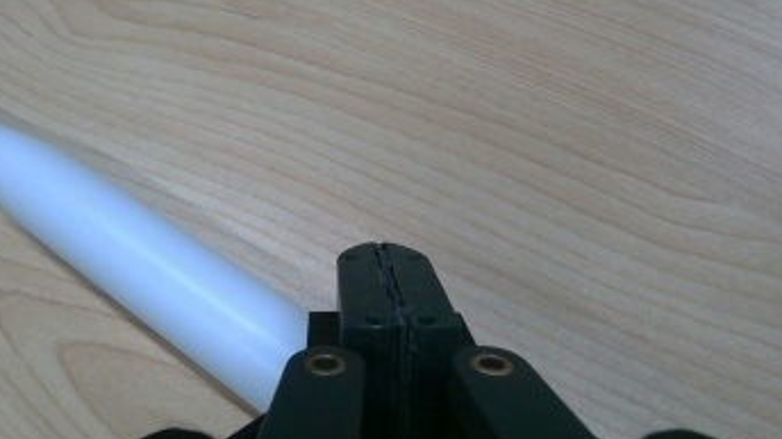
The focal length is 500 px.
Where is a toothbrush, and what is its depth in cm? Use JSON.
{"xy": [237, 326], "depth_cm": 9.8}
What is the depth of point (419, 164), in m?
0.154
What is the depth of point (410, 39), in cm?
17.7
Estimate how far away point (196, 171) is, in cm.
15.8
